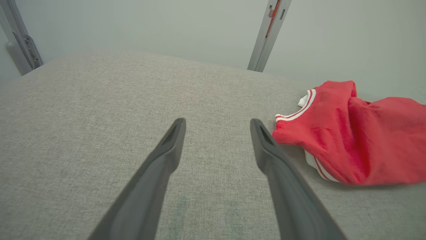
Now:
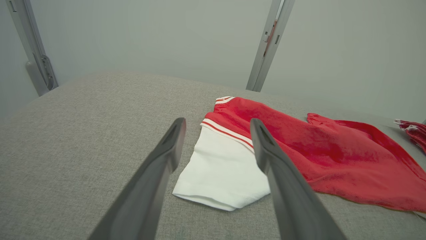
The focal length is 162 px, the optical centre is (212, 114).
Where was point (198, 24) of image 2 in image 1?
out of view
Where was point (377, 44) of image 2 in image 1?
[388, 21]
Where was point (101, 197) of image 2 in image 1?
[83, 197]
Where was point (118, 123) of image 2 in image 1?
[104, 108]
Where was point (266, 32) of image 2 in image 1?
[270, 6]
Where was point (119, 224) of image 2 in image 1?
on the gripper
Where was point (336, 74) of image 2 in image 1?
[343, 54]
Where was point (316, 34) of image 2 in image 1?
[325, 9]
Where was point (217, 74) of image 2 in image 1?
[217, 54]
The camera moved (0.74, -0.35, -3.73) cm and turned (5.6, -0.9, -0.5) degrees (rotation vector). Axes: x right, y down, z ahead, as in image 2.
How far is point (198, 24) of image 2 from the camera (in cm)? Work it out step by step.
Same point in image 1: out of view, so can't triangulate
Depth by eye ≈ 64.2 cm
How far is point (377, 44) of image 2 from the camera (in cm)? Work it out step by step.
Same point in image 1: (388, 21)
Lens distortion: too large to triangulate
Depth by eye ≈ 64.3 cm
